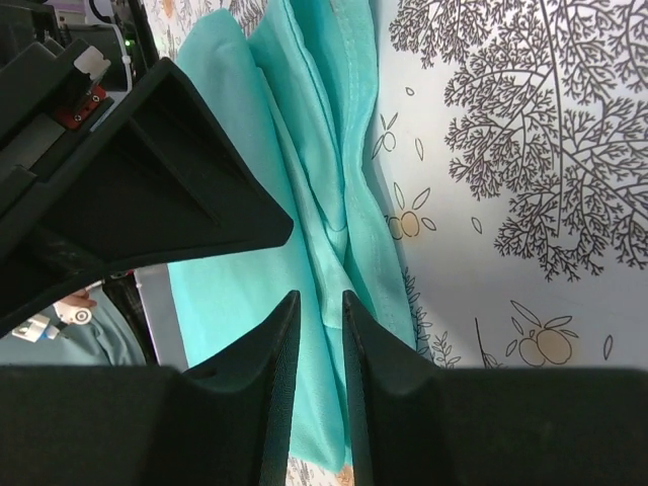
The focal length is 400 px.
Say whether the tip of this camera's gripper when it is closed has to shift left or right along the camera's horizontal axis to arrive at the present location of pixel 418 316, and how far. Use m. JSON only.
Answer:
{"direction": "right", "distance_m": 0.038}

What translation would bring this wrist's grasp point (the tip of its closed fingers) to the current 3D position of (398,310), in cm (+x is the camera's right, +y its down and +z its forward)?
(3.1, 0.6, 0.8)

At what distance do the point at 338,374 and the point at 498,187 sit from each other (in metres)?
0.123

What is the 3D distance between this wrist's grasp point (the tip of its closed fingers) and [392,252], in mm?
33

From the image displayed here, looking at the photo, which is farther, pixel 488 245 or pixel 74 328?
pixel 74 328

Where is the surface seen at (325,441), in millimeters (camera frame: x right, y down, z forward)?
(1, 98, 199)

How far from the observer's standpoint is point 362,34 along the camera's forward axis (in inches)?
5.40

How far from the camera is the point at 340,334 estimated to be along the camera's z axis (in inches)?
7.37

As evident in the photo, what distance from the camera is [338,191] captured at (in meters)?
0.163

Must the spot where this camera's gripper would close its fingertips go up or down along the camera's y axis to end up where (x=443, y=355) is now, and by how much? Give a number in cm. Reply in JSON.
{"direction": "down", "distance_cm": 2.1}

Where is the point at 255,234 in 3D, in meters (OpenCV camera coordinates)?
(-0.026, -0.005, 0.151)

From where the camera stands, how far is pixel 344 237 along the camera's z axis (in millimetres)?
170

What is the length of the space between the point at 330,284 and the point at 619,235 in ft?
0.362

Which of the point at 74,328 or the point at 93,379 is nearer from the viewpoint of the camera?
the point at 93,379

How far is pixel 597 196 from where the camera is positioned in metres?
0.094

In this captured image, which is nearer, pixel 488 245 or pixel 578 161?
pixel 578 161

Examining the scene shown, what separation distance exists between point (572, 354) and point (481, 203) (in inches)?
1.93

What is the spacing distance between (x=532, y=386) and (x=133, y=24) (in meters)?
0.472

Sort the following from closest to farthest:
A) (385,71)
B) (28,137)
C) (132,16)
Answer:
(28,137)
(385,71)
(132,16)

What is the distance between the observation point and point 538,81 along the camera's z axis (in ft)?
0.327

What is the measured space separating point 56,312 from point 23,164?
3.200 feet

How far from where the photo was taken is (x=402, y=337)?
0.158 m

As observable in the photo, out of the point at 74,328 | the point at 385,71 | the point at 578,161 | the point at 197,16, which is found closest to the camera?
the point at 578,161

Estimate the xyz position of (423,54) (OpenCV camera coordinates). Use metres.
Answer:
(0.032, -0.062, 0.126)

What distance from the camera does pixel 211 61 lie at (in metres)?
0.178

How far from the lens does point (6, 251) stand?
0.088 metres

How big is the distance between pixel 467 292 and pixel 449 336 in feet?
0.068
